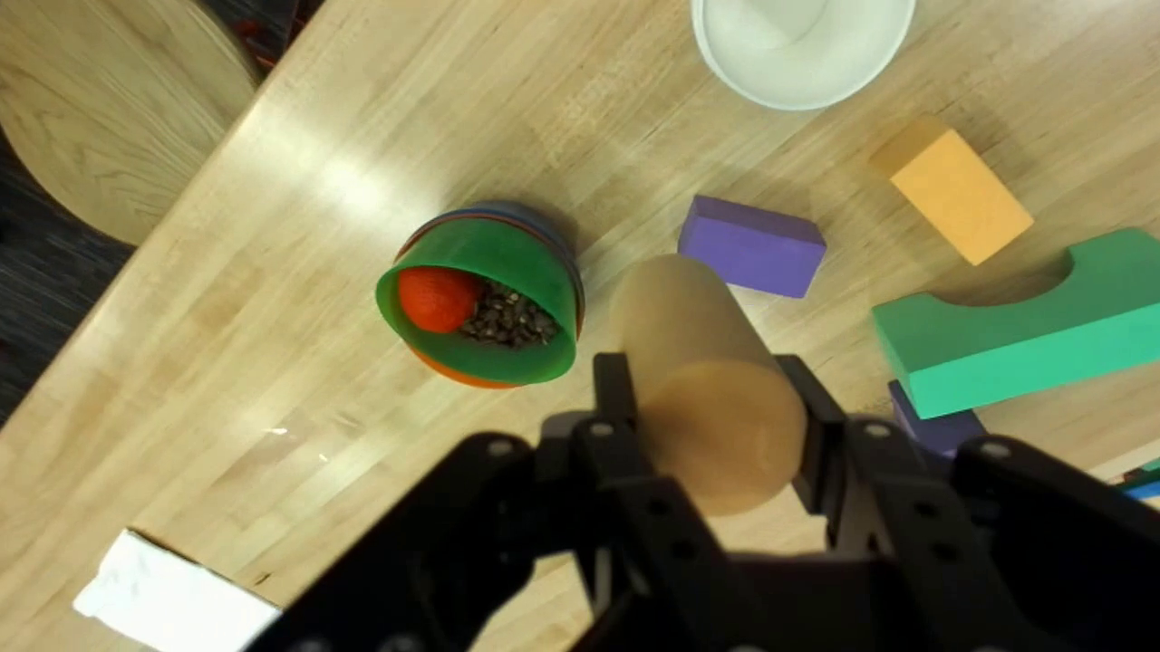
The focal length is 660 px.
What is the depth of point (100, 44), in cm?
66.6
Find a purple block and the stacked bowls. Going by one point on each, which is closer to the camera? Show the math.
Purple block: at (753, 250), depth ≈ 38.0 cm
Stacked bowls: at (489, 244), depth ≈ 34.4 cm
Comparison: 34.4 < 38.0
Closer: stacked bowls
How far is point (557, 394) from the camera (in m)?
0.497
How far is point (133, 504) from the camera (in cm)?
60.4
